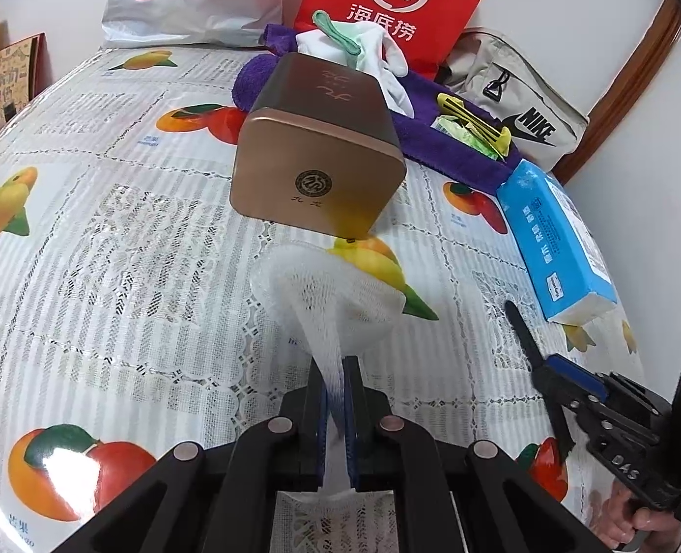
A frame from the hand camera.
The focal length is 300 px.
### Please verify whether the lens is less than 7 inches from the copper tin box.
yep

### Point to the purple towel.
<455, 154>

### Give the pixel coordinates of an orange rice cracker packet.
I don't see the orange rice cracker packet anywhere in the frame.

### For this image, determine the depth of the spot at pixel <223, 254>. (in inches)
5.5 inches

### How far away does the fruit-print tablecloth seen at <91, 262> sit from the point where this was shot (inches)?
4.3 inches

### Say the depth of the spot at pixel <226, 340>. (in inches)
4.7 inches

